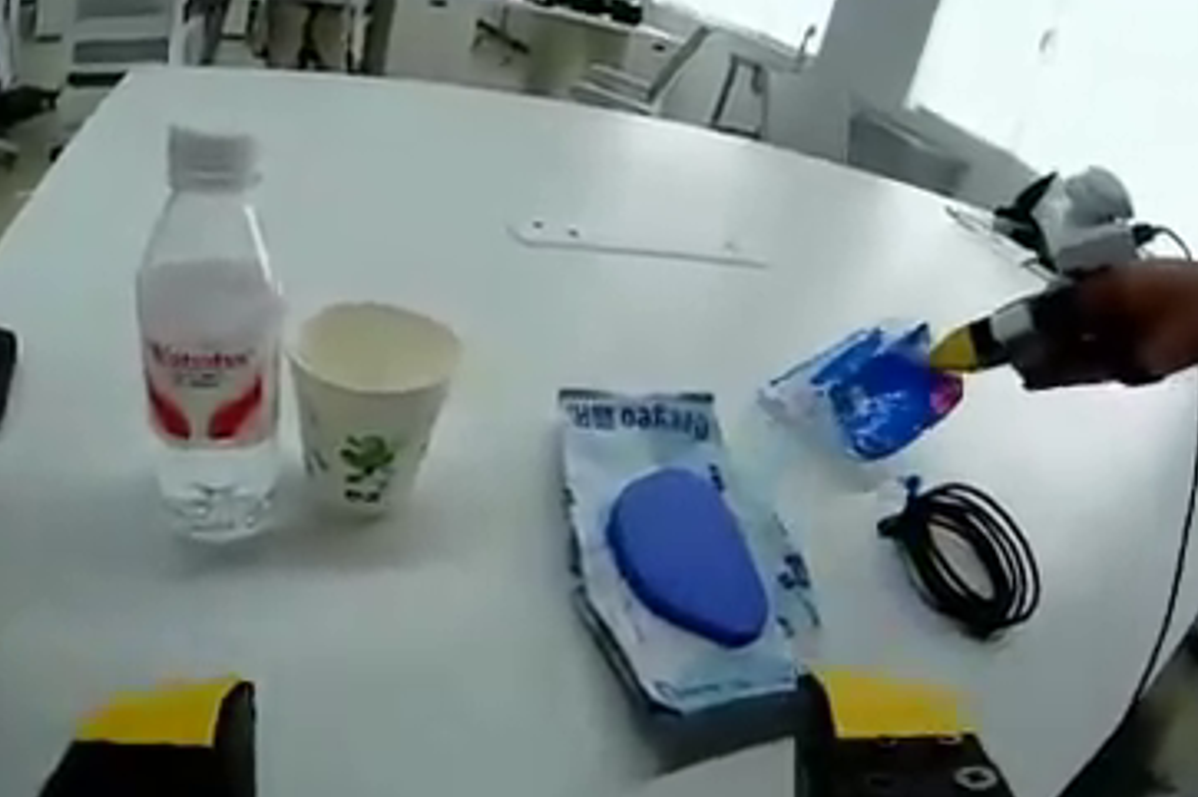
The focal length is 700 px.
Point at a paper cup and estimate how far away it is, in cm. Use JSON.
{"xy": [372, 405], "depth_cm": 26.7}
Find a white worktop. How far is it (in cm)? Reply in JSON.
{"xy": [541, 348], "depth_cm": 47.4}
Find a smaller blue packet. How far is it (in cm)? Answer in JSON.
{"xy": [865, 391], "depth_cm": 45.0}
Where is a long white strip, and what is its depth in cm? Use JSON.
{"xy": [633, 243], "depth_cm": 67.0}
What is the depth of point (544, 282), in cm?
55.4
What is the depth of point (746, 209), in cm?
87.8
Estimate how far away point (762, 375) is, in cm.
51.9
